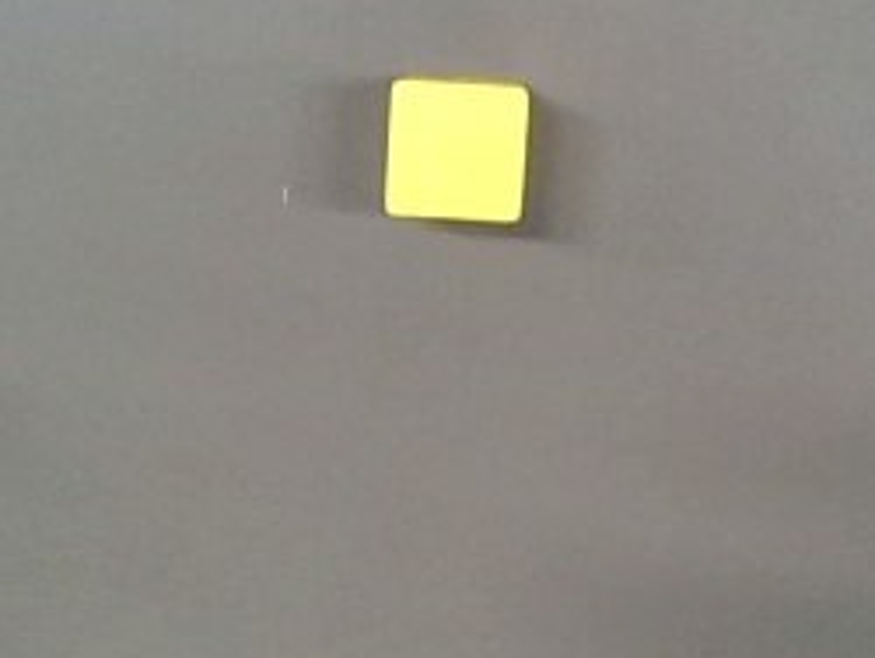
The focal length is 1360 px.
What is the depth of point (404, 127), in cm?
49.1
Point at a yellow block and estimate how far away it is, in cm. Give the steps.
Location: (453, 131)
Opposite edges: (391, 146), (527, 154)
Size in pixels = sqrt((527 - 391)**2 + (154 - 146)**2) = 136 px
True size ~ 4.9 cm
Depth = focal length * true size / size in pixels = 1360 * 4.9 / 136 = 49.0 cm
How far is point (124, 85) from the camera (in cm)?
53.4
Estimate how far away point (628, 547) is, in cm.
56.4
